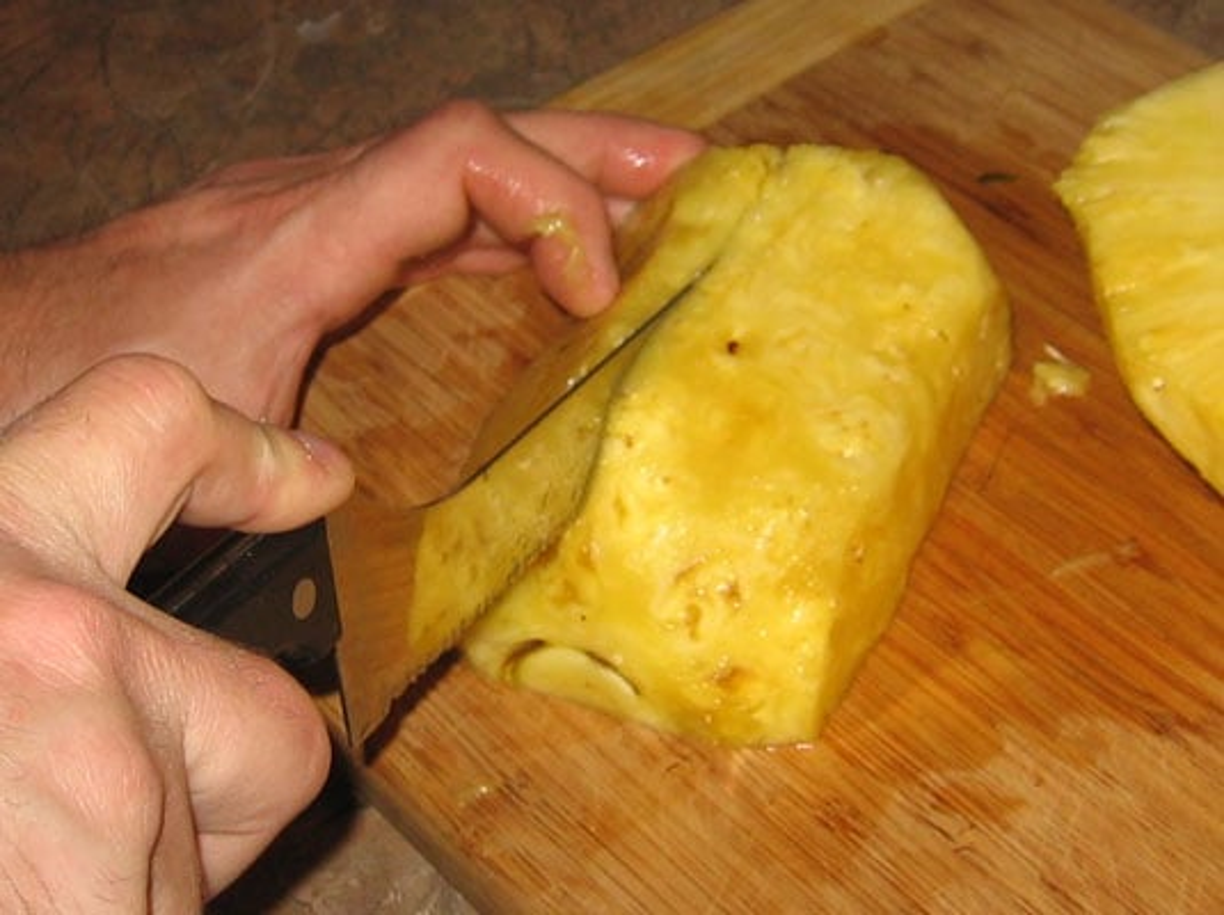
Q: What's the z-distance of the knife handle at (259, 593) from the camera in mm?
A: It's about 449 millimeters away.
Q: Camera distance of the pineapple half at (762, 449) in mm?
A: I'd say 509 millimeters.
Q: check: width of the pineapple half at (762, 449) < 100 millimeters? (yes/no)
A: Yes.
